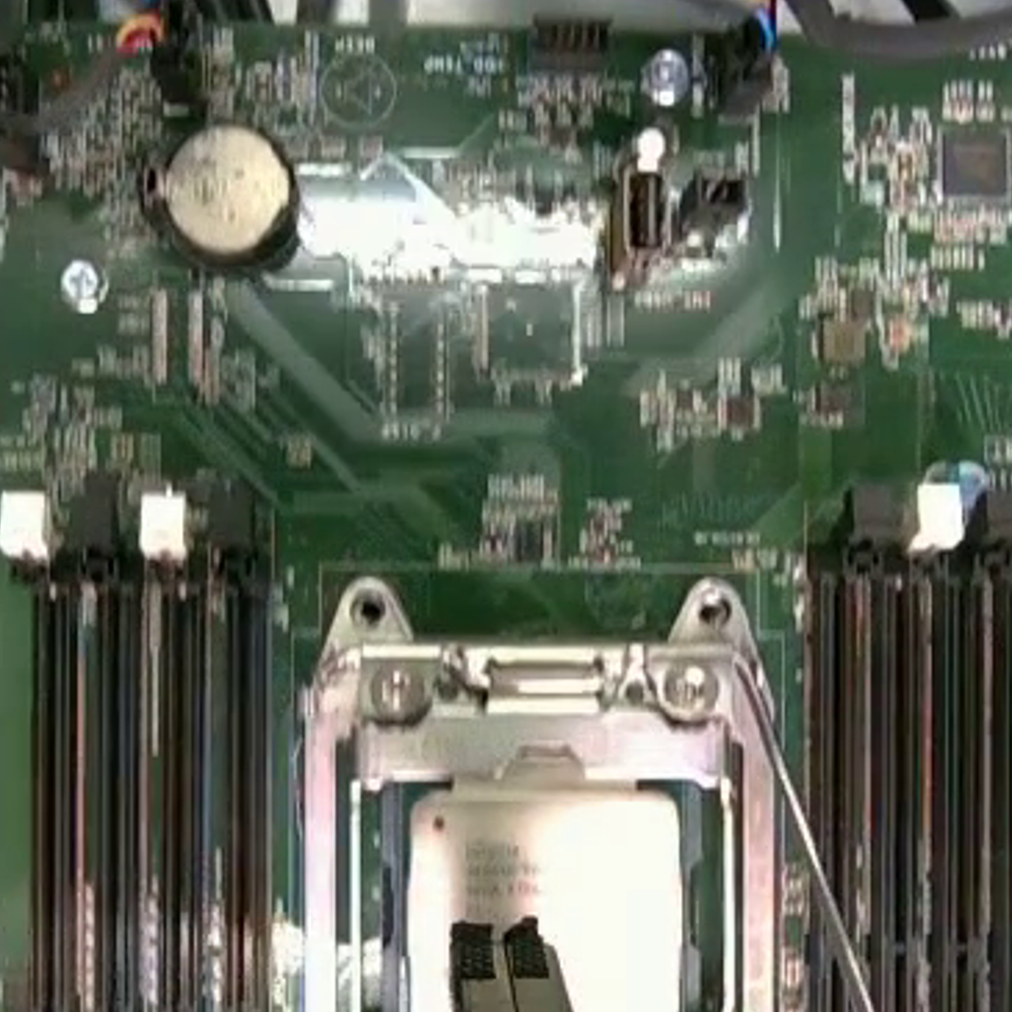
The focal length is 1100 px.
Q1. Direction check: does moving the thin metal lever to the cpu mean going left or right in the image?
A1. left

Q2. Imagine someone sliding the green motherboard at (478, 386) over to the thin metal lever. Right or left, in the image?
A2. right

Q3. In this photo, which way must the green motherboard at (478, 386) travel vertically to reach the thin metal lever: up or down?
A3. down

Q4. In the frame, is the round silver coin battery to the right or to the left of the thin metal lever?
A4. left

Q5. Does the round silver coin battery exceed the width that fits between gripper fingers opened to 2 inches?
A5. no

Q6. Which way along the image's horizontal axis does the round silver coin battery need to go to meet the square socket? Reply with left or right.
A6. right

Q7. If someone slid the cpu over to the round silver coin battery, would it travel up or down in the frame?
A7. up

